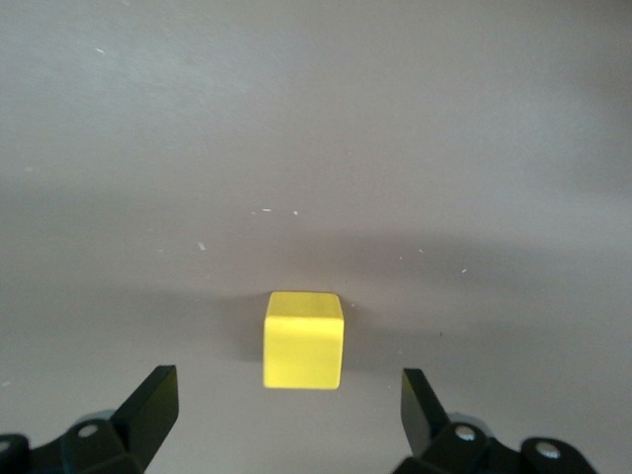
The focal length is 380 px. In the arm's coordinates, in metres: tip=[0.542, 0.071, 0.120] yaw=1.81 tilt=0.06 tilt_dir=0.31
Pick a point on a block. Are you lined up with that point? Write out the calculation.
Block: pixel (302, 339)
Where the gripper would land: (299, 308)
Offset right in the image ≈ 0.001 m
Offset up in the image ≈ -0.016 m
Image right, in the arm's axes = (cos(yaw), sin(yaw)) = (cos(1.81), sin(1.81)) = (-0.237, 0.972)
Image up, in the arm's axes = (-sin(yaw), cos(yaw)) = (-0.972, -0.237)
Move = offset right × image right + offset up × image up = 0.001 × (-0.237, 0.972) + (-0.016) × (-0.972, -0.237) = (0.015, 0.005) m
Goal = tip + move = (0.542, 0.071) + (0.015, 0.005) = (0.557, 0.076) m
Distance to move = √(0.015² + 0.005²) = 0.016 m
Lined up (within 0.02 m)? 0.016 < 0.02, so yes
